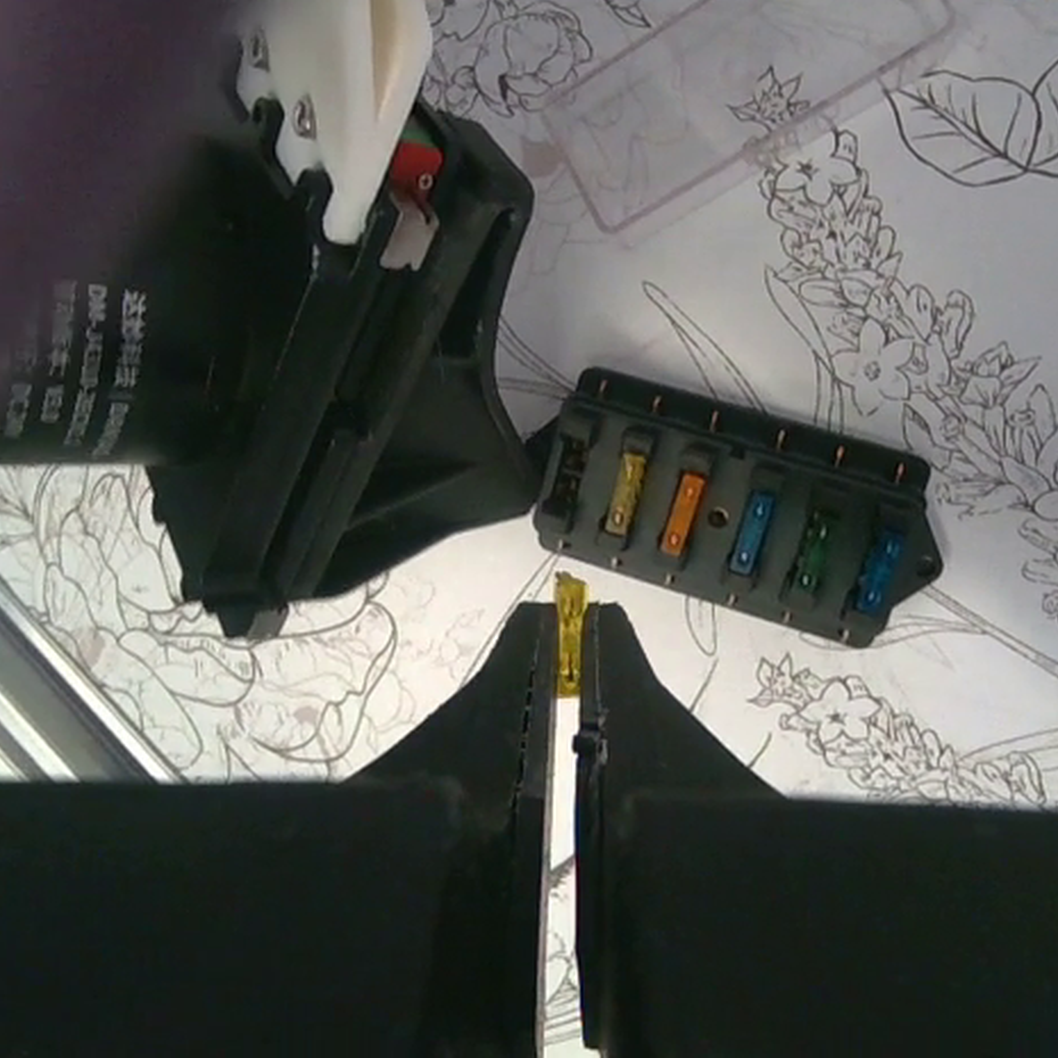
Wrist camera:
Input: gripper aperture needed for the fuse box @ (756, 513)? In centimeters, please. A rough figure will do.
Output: Roughly 5 cm
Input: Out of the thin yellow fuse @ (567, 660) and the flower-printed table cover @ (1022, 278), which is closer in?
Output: The thin yellow fuse
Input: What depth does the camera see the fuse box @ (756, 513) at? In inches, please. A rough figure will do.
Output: Roughly 9 in
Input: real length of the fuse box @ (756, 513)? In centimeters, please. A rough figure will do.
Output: Roughly 11 cm
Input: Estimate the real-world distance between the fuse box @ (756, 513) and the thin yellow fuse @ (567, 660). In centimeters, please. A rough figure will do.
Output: Roughly 12 cm
